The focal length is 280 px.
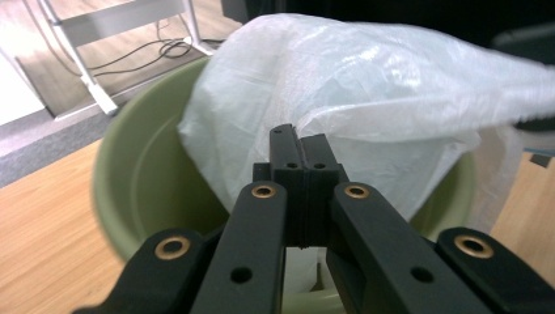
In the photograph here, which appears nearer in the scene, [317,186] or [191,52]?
[317,186]

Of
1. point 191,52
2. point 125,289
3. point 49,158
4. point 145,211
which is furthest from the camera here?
point 191,52

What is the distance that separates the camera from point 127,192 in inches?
6.71

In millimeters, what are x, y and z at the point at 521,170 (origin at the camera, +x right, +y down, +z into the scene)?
(344, 20, 393)

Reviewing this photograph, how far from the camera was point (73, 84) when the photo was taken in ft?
5.575

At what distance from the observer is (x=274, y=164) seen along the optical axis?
0.293 feet

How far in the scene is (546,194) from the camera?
1.201 feet

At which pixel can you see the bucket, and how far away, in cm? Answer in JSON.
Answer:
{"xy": [134, 177], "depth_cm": 18.4}

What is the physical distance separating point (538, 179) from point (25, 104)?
76.08 inches

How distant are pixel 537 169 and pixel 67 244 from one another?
62.7cm

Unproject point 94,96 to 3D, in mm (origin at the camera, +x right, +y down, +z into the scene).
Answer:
(-1010, -336, 1568)

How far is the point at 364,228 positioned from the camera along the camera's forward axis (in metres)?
0.061

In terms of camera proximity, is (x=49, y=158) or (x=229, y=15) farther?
(x=229, y=15)

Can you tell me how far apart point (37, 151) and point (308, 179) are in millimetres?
1711

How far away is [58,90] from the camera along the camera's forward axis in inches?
65.40

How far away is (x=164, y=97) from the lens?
21.5 cm

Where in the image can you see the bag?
(367, 98)

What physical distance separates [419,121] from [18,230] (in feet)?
1.519

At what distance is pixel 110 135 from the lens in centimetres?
17.3
